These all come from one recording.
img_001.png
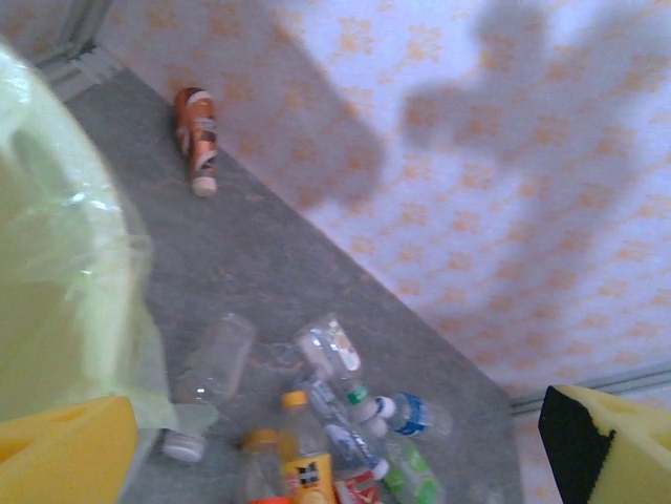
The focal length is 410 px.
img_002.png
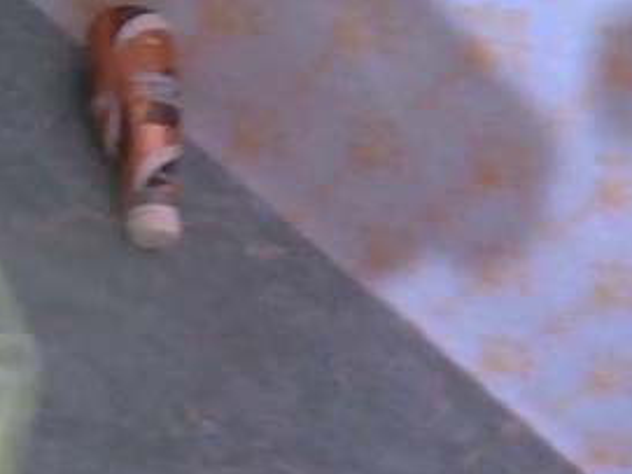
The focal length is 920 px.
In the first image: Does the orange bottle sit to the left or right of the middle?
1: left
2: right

1

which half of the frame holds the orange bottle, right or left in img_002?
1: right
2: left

2

